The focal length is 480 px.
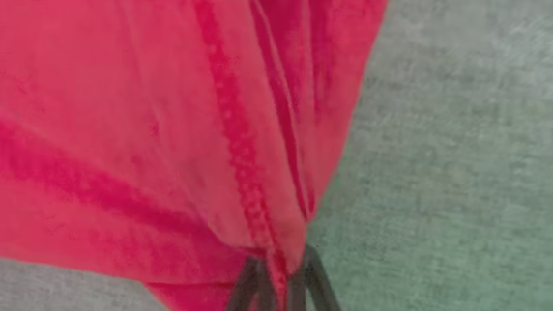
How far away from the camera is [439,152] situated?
99 mm

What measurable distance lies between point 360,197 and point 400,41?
0.034 meters

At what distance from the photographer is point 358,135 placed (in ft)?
0.336

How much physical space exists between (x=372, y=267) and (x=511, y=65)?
5.0cm

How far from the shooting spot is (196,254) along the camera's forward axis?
103 millimetres

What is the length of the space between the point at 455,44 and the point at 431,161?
0.078ft

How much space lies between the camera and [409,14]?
9.7 centimetres

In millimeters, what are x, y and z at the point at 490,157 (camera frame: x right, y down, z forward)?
(43, 1, 97)

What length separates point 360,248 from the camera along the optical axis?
0.106 m

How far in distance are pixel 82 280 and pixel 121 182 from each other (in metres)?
0.041

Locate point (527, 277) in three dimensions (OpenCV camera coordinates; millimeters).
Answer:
(52, 25, 98)

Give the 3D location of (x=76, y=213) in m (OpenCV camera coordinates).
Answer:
(-0.046, 0.014, 0.109)

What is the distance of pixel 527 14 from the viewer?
9.2cm

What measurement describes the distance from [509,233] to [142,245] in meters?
0.079

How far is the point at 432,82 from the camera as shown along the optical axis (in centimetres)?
9.7

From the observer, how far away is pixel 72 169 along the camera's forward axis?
0.351 ft

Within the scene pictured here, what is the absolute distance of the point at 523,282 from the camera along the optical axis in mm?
99
